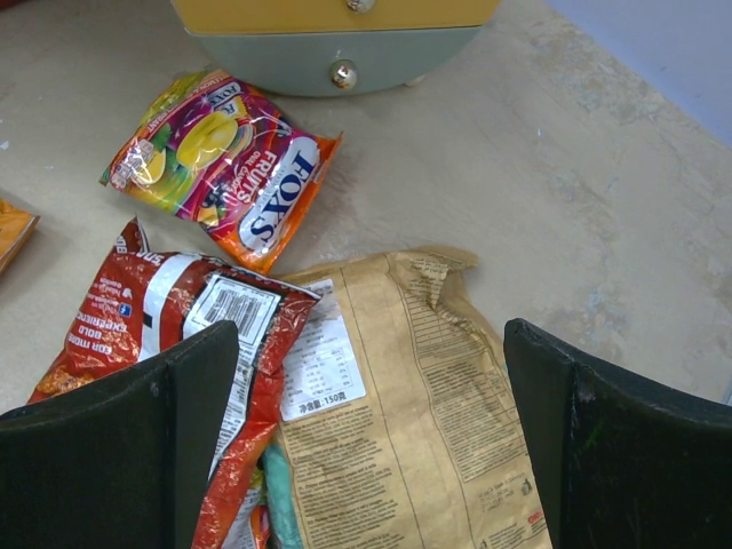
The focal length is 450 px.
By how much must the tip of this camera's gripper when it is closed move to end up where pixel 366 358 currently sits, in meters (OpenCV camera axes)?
(-0.004, 0.038, 0.162)

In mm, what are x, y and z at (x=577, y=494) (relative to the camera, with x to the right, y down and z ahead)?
(44, 47, 97)

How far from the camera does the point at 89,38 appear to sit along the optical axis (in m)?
0.38

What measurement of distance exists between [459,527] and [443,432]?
6.2cm

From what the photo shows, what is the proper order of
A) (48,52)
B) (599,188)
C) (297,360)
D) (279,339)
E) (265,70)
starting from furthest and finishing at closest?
(599,188), (48,52), (265,70), (297,360), (279,339)

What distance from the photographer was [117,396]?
0.09m

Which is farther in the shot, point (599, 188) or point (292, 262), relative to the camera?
point (599, 188)

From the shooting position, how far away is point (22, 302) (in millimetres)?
329

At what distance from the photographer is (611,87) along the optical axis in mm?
477

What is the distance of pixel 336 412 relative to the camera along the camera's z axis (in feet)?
0.99

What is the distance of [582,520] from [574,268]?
0.36 metres

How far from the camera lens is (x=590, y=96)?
0.47 metres

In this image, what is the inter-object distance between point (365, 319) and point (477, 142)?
222mm

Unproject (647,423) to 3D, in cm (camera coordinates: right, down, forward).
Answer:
(4.4, 2.3, 7.2)

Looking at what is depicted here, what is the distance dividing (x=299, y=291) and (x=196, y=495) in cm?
19.1

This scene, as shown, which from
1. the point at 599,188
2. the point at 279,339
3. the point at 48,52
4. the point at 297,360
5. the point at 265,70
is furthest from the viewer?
the point at 599,188

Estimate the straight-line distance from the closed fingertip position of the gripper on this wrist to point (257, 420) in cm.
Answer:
18.0

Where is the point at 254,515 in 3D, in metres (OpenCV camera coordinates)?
(-0.083, 0.163, 0.309)

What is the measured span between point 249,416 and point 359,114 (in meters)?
0.28

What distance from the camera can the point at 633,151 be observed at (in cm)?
46.2

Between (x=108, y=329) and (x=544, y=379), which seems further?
(x=108, y=329)

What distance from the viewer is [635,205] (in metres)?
0.45

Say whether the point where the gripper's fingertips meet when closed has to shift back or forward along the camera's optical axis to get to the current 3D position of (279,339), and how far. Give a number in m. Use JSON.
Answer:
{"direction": "forward", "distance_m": 0.138}

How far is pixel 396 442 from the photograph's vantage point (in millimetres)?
303

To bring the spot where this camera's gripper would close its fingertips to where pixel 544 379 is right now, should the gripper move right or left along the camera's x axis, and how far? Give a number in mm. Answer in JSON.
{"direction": "right", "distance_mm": 45}

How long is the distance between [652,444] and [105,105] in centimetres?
44.0
